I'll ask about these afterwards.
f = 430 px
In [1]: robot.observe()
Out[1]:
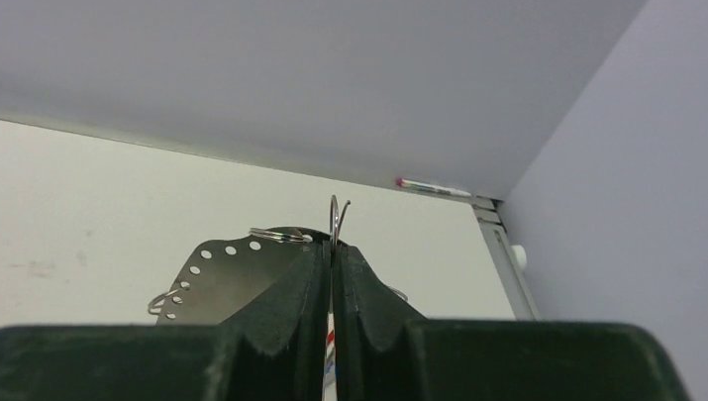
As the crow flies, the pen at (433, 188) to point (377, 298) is 59.2 cm.
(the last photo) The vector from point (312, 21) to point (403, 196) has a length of 27.1 cm.
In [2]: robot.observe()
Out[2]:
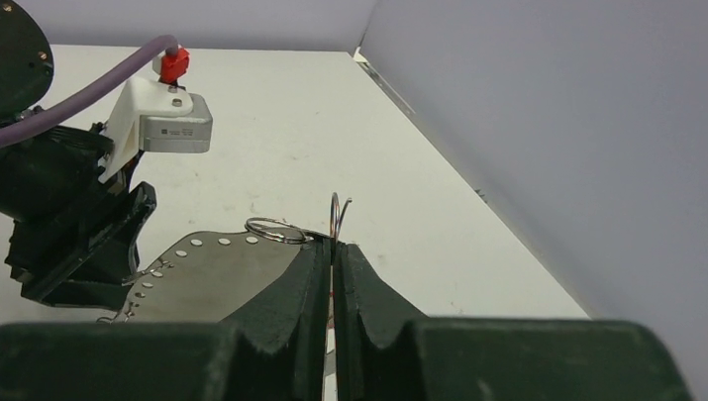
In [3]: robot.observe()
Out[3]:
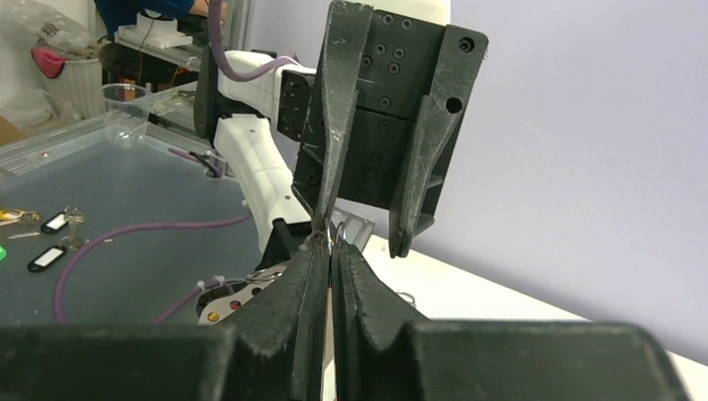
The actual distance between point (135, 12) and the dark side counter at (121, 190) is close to 90.8 cm.
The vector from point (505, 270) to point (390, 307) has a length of 67.9 cm.
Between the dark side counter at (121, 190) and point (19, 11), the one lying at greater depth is point (19, 11).
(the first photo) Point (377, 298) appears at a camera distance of 9.8 cm.
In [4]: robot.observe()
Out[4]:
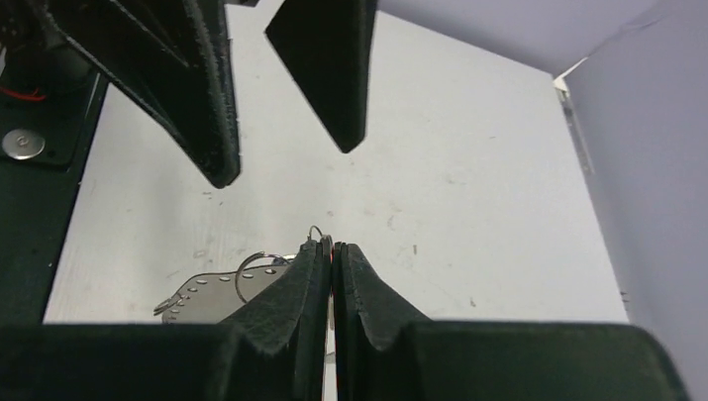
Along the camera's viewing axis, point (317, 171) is 48.5 cm out.
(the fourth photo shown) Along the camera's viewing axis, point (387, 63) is 62.1 cm out.
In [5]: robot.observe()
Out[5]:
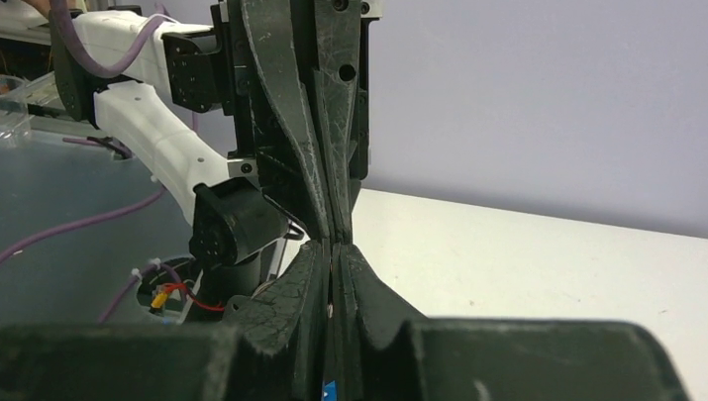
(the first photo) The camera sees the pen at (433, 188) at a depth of 67.7 cm.
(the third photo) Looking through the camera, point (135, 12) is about 128.3 cm away.
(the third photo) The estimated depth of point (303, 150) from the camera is 22.6 cm.
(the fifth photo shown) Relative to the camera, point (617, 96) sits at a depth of 63.3 cm.
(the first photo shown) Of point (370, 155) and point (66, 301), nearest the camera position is point (66, 301).
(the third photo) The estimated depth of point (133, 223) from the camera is 59.0 cm.
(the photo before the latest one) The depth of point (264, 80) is 50.7 cm.
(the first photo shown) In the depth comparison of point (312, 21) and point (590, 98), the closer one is point (312, 21).
